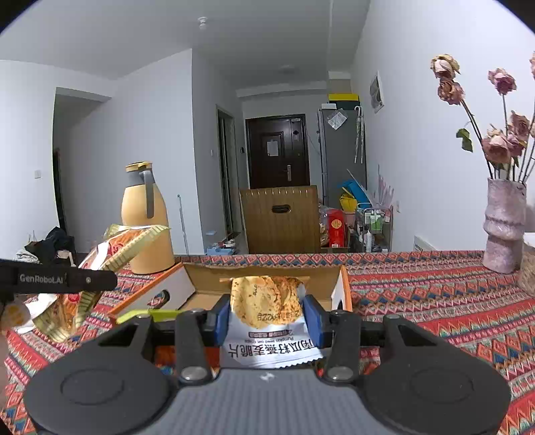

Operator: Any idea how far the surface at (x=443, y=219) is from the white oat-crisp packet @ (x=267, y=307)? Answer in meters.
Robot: approx. 1.25 m
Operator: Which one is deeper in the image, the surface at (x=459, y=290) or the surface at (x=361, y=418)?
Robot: the surface at (x=459, y=290)
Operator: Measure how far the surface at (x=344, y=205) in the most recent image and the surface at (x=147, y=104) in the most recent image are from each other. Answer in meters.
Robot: approx. 2.73 m
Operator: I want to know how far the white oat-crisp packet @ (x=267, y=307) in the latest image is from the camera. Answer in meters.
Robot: approx. 0.12 m
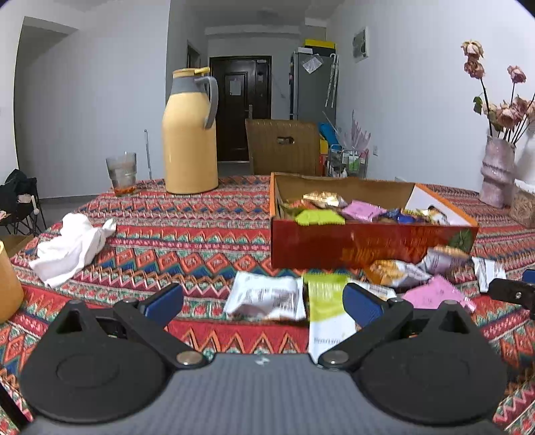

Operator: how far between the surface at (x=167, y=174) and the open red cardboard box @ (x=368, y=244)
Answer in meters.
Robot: approx. 0.49 m
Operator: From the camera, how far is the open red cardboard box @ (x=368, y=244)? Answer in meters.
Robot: approx. 0.29 m
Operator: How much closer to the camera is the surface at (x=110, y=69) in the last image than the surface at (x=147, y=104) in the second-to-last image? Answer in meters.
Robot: 0.47 m
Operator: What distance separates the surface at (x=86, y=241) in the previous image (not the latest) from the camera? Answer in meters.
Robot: approx. 3.30 m
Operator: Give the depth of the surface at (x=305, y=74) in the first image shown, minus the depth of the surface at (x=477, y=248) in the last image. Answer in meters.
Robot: 3.13 m
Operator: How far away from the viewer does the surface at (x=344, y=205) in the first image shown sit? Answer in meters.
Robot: approx. 2.57 m
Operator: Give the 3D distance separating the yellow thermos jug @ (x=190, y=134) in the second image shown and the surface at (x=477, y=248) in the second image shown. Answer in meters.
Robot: approx. 0.66 m
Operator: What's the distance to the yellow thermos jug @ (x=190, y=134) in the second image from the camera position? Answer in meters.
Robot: approx. 0.54 m
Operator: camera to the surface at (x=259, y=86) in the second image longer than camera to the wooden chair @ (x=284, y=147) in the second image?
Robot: yep
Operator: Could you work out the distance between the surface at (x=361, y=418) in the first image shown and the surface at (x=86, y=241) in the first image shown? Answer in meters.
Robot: approx. 4.42 m
